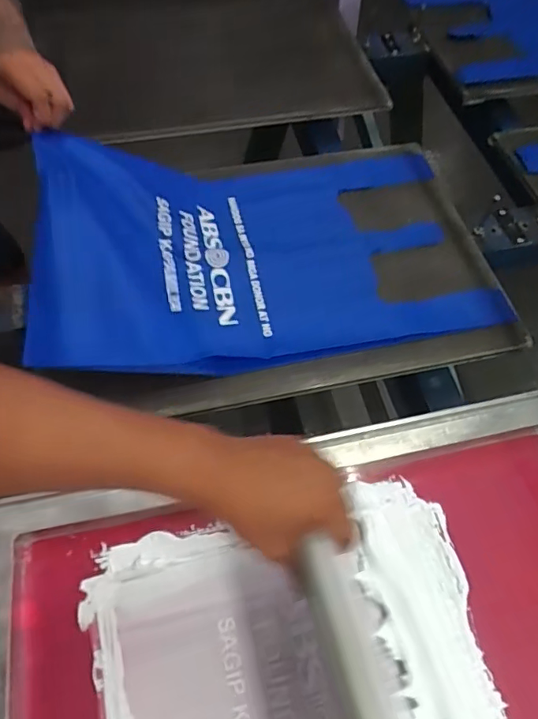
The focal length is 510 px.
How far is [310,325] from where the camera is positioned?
2.058 ft

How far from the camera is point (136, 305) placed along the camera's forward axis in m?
0.581

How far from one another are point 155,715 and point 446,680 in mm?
251

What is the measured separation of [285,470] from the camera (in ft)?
1.146

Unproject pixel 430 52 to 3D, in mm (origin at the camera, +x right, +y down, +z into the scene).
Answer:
(310, -590, 985)

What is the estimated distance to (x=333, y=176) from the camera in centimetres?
76.8

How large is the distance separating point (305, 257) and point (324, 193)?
0.395 feet

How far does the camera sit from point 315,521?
0.345 m

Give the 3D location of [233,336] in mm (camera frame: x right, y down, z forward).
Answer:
(-43, -27, 617)

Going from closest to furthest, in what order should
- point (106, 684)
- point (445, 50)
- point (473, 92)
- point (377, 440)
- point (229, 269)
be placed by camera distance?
point (106, 684) → point (377, 440) → point (229, 269) → point (473, 92) → point (445, 50)

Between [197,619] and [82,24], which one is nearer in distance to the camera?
[197,619]

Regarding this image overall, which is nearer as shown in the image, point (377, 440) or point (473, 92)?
point (377, 440)

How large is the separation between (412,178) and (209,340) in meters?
0.426

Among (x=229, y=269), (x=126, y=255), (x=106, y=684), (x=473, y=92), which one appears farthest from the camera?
(x=473, y=92)

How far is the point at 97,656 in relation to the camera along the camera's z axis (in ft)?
1.488

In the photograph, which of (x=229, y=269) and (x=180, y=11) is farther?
(x=180, y=11)

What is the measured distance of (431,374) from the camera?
0.673 m

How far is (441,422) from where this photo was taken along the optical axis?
551 millimetres

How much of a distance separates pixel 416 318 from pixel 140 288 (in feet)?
1.106

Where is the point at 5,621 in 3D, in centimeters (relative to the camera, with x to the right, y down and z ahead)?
(-23.5, 23.3, 45.7)

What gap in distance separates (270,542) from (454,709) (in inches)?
9.61

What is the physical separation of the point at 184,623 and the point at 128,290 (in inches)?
13.74

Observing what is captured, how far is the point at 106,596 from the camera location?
1.564ft
